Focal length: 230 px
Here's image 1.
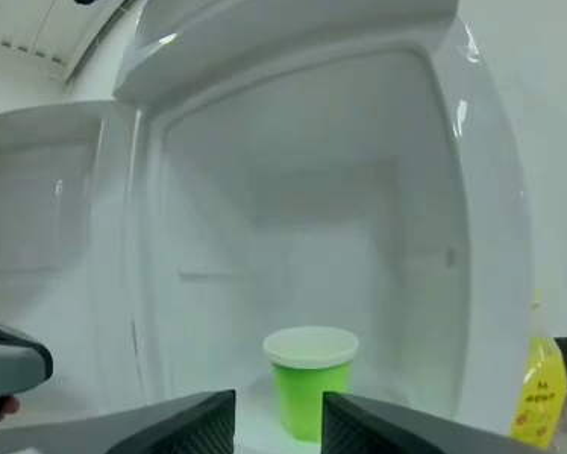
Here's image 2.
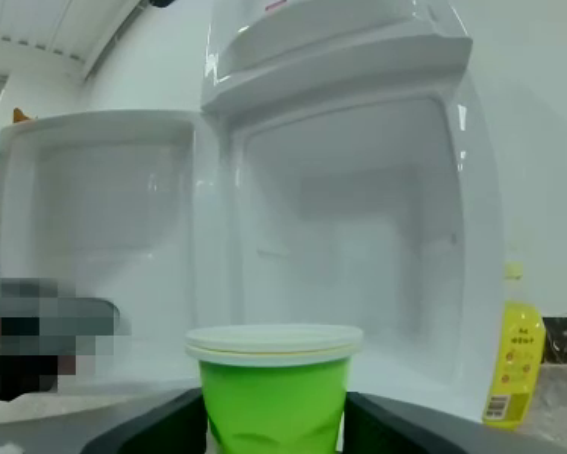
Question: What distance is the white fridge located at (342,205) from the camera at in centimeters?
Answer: 38.0

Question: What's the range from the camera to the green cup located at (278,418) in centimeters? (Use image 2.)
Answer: 5.7

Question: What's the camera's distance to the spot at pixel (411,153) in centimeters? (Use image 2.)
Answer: 29.7

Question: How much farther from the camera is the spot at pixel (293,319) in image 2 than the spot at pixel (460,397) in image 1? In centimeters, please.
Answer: 26.9

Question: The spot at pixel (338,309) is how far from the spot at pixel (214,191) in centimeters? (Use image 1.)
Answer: 20.4

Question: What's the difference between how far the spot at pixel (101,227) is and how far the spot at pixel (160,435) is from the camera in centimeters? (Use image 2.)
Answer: 19.6

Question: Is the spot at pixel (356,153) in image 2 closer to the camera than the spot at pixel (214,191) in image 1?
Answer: No.

